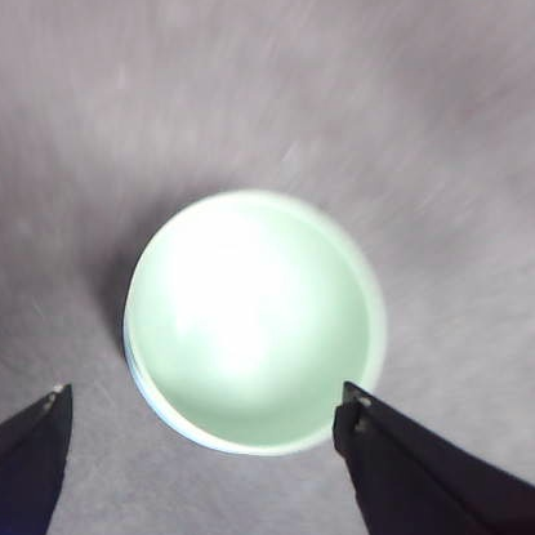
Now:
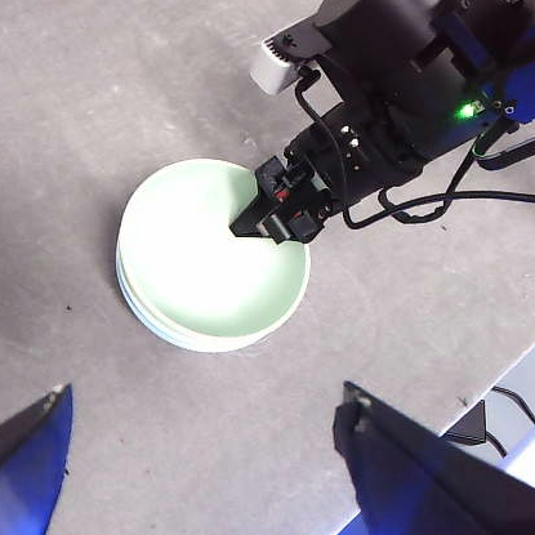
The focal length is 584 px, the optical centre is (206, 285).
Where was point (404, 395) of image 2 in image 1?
hidden
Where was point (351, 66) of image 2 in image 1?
moved
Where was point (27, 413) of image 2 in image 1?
on the gripper
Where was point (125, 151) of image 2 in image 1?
[135, 168]
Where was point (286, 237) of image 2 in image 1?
moved
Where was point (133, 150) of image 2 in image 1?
[145, 166]
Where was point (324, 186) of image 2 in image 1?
moved
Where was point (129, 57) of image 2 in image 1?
[139, 35]
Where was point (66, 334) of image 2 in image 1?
hidden
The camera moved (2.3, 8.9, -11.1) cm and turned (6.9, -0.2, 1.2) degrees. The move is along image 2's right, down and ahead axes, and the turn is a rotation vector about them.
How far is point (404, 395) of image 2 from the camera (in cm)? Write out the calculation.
In image 1: hidden, so can't triangulate
Depth ≈ 47.9 cm
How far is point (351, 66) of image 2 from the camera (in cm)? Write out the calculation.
In image 1: it moved, so can't triangulate
Depth ≈ 31.2 cm
